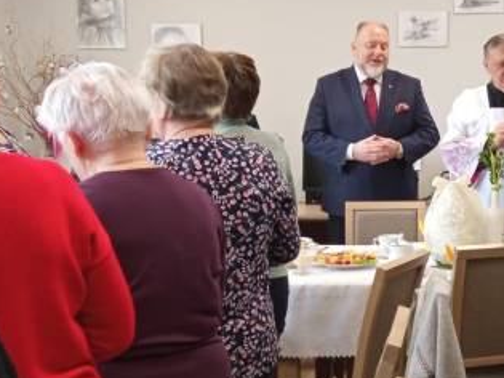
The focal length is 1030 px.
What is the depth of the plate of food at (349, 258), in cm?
377.5
